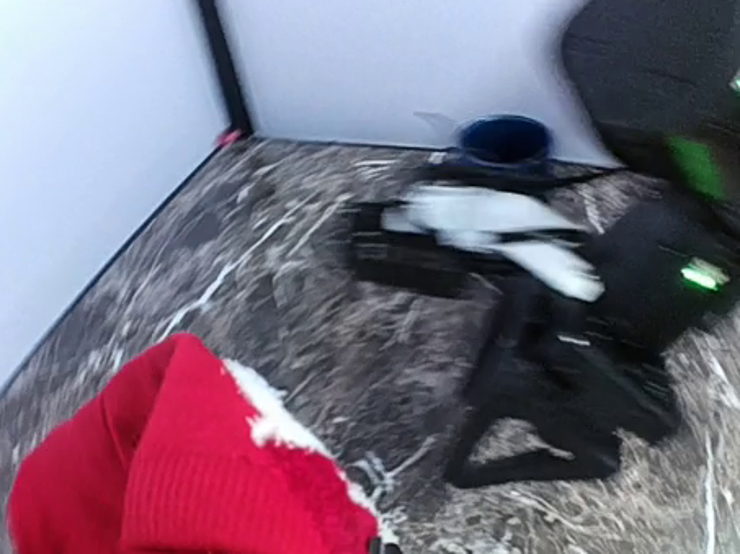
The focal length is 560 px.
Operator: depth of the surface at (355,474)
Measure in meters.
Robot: Roughly 0.361 m.
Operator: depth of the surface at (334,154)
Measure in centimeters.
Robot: 67.1 cm, roughly.
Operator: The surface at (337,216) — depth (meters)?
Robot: Depth: 0.574 m.
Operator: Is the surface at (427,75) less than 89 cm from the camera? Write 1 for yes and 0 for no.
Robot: 1
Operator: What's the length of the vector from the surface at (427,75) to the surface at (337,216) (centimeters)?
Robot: About 23.3 cm apart.
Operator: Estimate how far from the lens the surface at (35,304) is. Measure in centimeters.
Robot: Roughly 51.0 cm.
